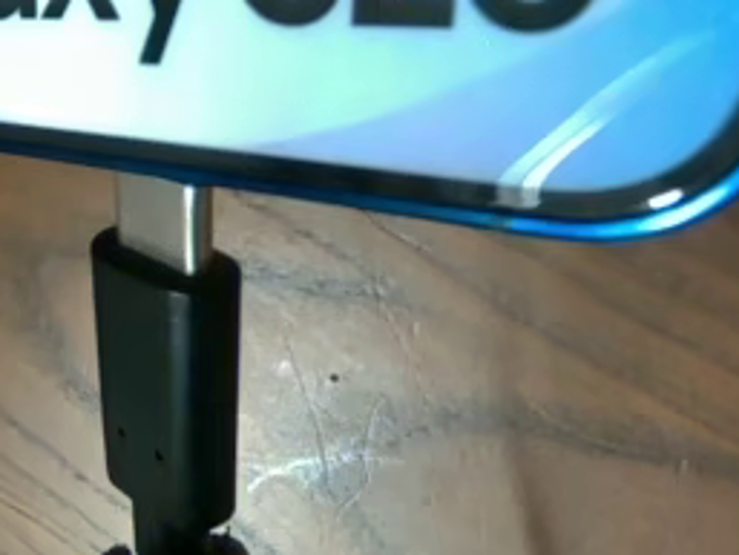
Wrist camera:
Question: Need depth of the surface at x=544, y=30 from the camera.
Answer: 0.050 metres

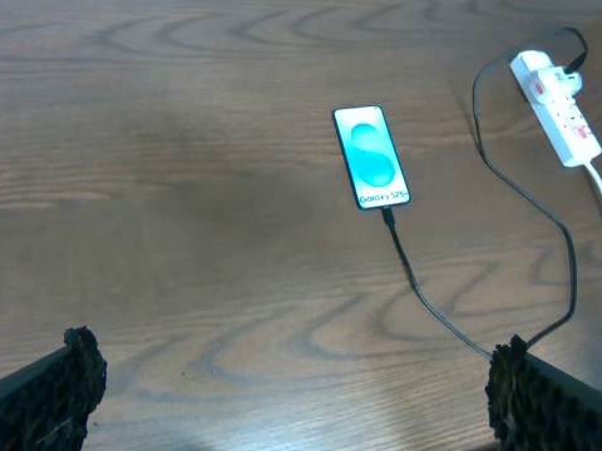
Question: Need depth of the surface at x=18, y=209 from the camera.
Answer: 0.469 metres

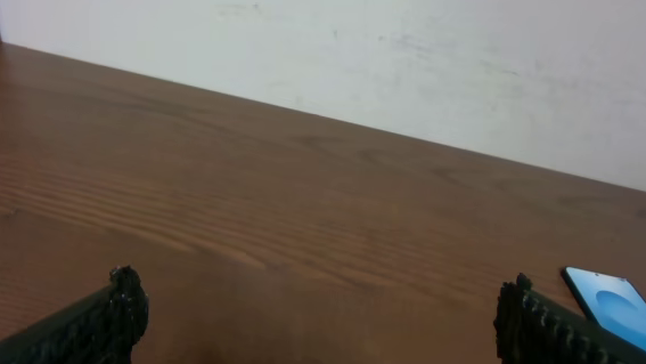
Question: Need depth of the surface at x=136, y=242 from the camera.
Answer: 0.310 metres

